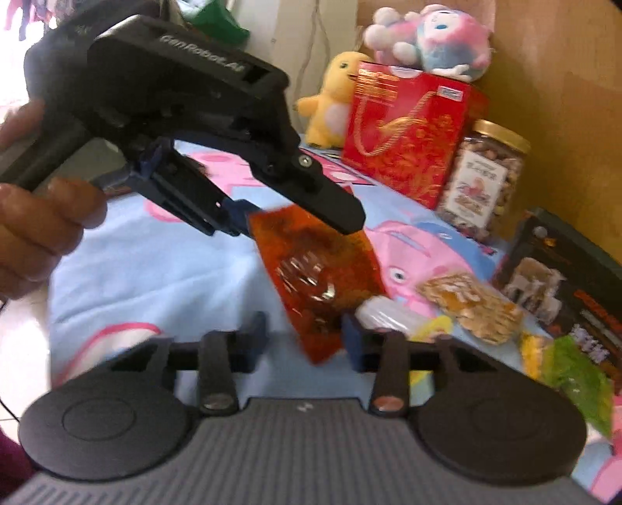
Operator: Please determine whether the orange-red snack packet located at (x=315, y=268) is closer to the camera than the red gift bag located at (x=408, y=140). Return JSON.
Robot: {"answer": true}
Operator: Measure how far the blue pig-print blanket located at (x=156, y=268) and the orange-red snack packet located at (x=315, y=268) are from each other. (Unit: cm) Return JSON.
Robot: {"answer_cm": 12.3}
Operator: Find the distance between the blue pig-print blanket located at (x=156, y=268) and the camera. (Unit: cm) Return JSON.
Robot: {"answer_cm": 19.4}
